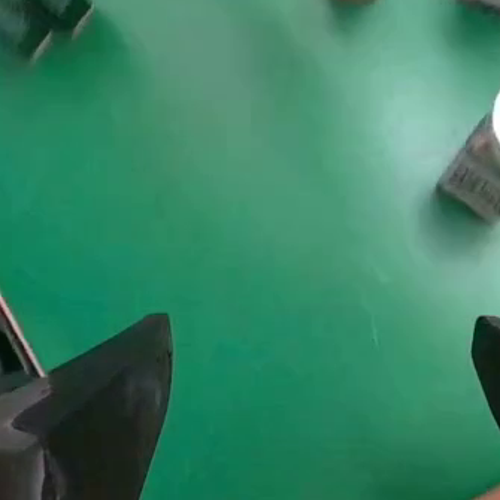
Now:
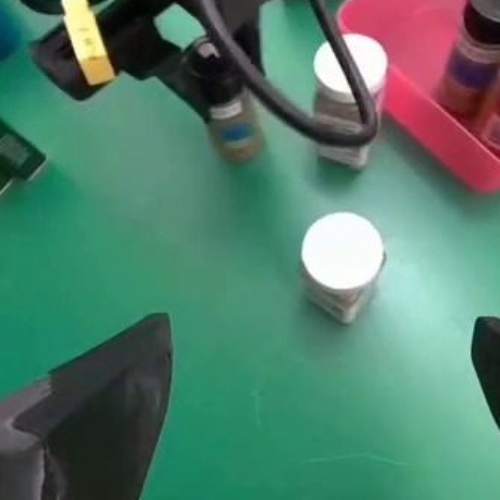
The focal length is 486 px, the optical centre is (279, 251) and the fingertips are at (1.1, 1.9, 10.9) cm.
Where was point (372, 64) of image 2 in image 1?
out of view
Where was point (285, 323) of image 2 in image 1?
[403, 219]
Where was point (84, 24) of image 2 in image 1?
out of view
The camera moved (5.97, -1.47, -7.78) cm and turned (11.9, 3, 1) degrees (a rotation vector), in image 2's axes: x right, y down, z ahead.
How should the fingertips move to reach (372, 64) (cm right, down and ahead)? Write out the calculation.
Same point in image 1: out of view, so can't triangulate
Depth by eye ≈ 30.8 cm
Right of the camera = (x − centre x) × depth / focal length = (372 − 279) × 30.8 / 486 = 5.9 cm
Down from the camera = (y − centre y) × depth / focal length = (64 − 251) × 30.8 / 486 = -11.9 cm
Offset = (right, down, depth) − fingertips = (5.9, -11.9, 30.8) − (1.1, 1.9, 10.9) = (4.8, -13.8, 19.9) cm
Is that point where the fingertips would close? no
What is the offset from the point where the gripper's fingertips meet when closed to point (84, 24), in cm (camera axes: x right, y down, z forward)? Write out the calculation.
Same point in image 1: out of view, so can't triangulate
Depth by eye ≈ 24.6 cm
Right of the camera ≈ -10.0 cm
Down from the camera ≈ -11.6 cm
Offset = (right, down, depth) − fingertips = (-10.0, -11.6, 24.6) − (1.1, 1.9, 10.9) = (-11.1, -13.5, 13.7) cm
Is that point where the fingertips would close? no
